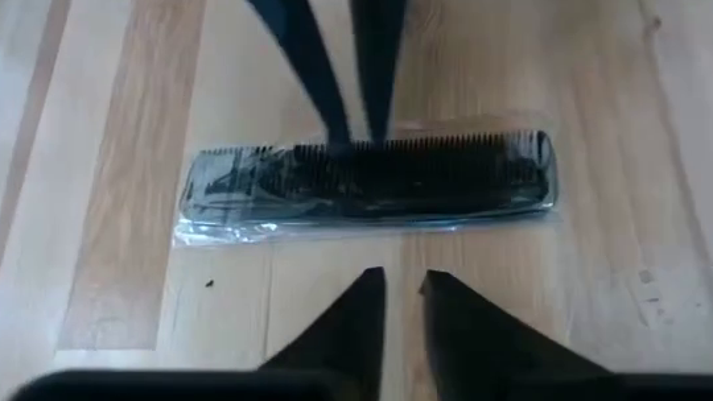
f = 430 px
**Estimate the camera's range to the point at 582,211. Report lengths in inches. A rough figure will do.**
5

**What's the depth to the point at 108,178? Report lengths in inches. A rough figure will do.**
7

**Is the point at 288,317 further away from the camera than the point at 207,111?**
No.

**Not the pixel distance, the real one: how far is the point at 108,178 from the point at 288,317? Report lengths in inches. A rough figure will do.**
4

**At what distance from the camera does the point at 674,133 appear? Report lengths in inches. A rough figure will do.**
4

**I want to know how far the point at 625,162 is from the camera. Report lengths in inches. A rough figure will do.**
5

